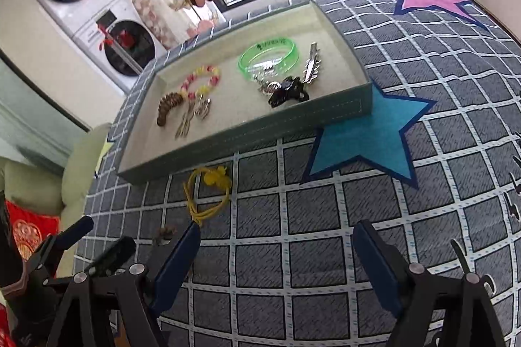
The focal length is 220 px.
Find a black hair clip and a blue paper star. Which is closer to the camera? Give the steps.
Black hair clip: pixel (290, 88), depth ≈ 19.9 cm
Blue paper star: pixel (374, 140), depth ≈ 16.4 cm
Depths: 16.4 < 19.9
Answer: blue paper star
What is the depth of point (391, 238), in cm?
12.7
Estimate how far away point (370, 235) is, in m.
0.090
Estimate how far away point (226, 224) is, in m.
0.177
